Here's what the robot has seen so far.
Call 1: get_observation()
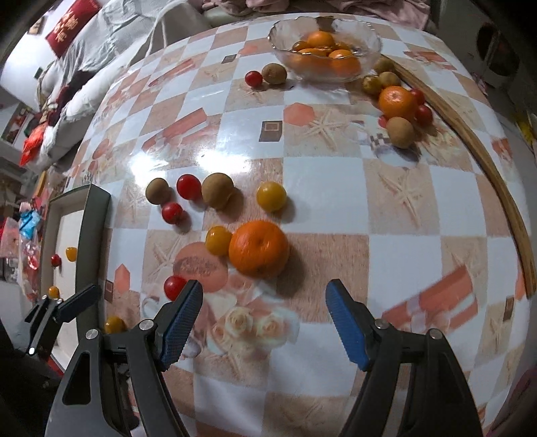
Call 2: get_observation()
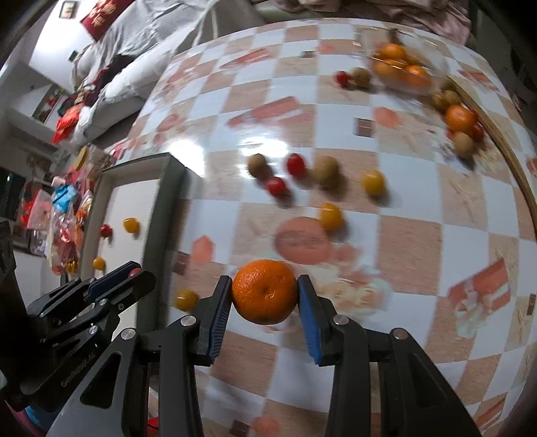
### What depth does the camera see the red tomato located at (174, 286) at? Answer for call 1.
5.6 inches.

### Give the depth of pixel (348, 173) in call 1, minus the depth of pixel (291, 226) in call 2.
-1.3 inches.

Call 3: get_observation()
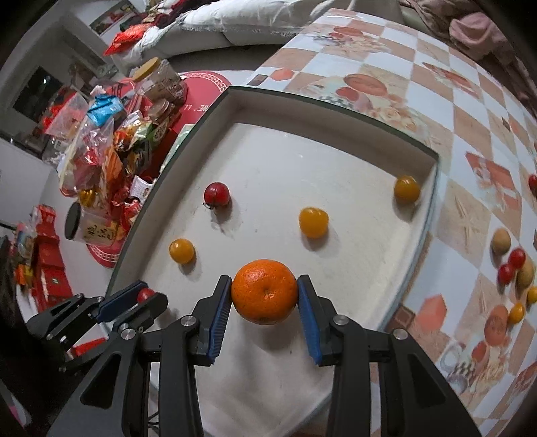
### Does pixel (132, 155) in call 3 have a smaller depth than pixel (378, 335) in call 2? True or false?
False.

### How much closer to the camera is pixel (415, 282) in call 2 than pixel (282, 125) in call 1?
1.5 inches.

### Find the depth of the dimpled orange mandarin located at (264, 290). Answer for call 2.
4.0 inches.

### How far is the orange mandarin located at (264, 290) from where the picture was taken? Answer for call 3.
4.0 inches.

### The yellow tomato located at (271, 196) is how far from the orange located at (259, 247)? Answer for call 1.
1.6 inches.

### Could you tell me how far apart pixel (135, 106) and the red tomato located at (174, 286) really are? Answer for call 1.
12.3 inches.

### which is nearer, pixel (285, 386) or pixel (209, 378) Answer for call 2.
Pixel (285, 386).

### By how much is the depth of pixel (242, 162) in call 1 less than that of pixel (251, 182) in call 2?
1.3 inches.

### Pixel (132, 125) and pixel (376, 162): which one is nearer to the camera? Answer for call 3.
Pixel (376, 162).

